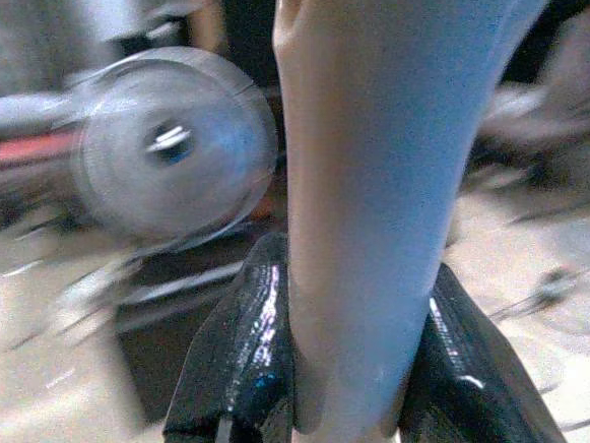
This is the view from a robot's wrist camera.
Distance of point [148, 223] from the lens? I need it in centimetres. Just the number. 87.0
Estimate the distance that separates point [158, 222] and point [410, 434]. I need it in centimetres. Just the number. 86.9
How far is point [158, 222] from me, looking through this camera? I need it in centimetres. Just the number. 87.7
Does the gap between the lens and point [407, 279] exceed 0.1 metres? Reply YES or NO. NO
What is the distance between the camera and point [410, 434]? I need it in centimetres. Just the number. 6.4
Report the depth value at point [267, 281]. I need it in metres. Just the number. 0.067
